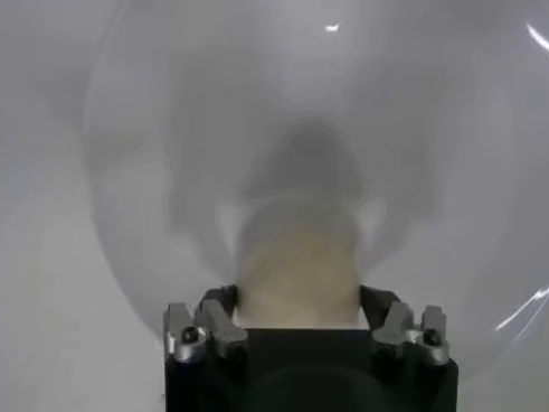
If you measured straight from pixel x=490, y=159 to pixel x=463, y=152 with a ruler, what would you get? Report lengths in inches. Use a full sentence.
Answer:
The distance from pixel x=490, y=159 to pixel x=463, y=152 is 0.8 inches.
If you measured straight from pixel x=131, y=40 to pixel x=73, y=84 with a ruler, what would you get? Report lengths in inches. Use a full sentence.
Answer:
The distance from pixel x=131, y=40 to pixel x=73, y=84 is 2.0 inches.
If you measured straight from pixel x=397, y=235 to pixel x=517, y=189 with a ruler, what would you get? Report lengths in inches. Use a full sentence.
Answer:
The distance from pixel x=397, y=235 to pixel x=517, y=189 is 3.6 inches.
Given 4 inches, is pixel x=490, y=159 nearer the camera than that? (Y/N)
Answer:
N.
What distance is pixel x=398, y=214 from the camera at? Report lengths in inches. Use a full sentence.
Answer:
The estimated depth of pixel x=398, y=214 from the camera is 9.8 inches.
Camera-to-pixel x=397, y=235 range? Report lengths in inches. Use a full sentence.
Answer:
The depth of pixel x=397, y=235 is 9.9 inches.
